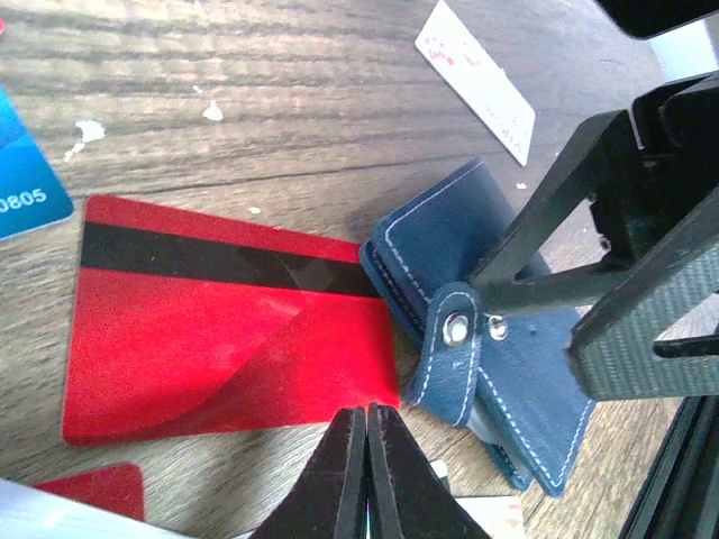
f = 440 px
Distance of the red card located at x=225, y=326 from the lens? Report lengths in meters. About 0.108 meters from the camera.
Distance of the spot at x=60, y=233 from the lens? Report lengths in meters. About 0.092 meters from the camera.
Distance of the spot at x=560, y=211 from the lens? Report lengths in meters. About 0.143 meters from the camera.
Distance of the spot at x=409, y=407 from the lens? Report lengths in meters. About 0.136 meters from the camera.
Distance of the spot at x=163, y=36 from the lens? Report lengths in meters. About 0.122 meters from the camera.
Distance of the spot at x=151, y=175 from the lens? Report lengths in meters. About 0.108 meters from the camera.
